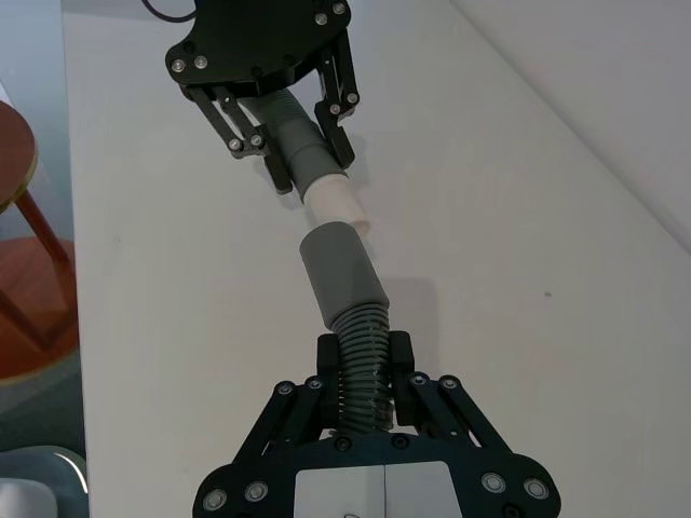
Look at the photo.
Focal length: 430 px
Depth to the spot at (448,349), please. Answer in centimetres. Reply in plain English.
Answer: Somewhere near 31.2 centimetres.
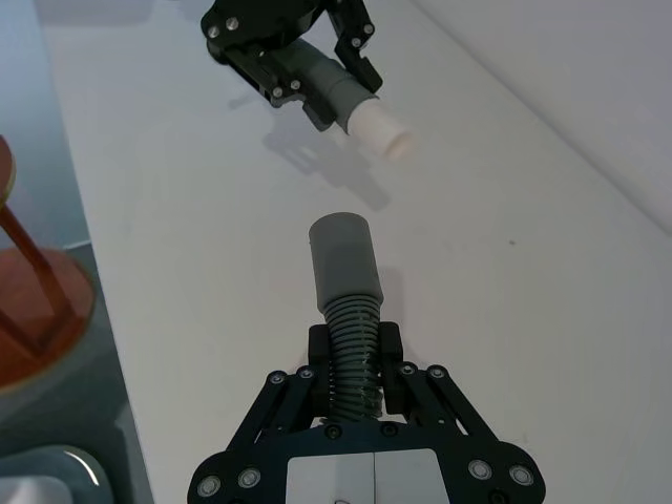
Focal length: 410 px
Depth to the spot at (400,222), please. Answer in centimetres. Reply in plain English.
Answer: Somewhere near 38.2 centimetres.
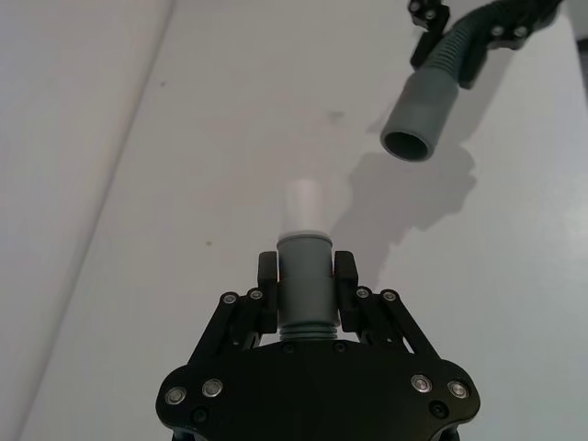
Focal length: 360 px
Depth to the spot at (118,365), please. Answer in centimetres. Reply in plain English.
Answer: Somewhere near 35.1 centimetres.
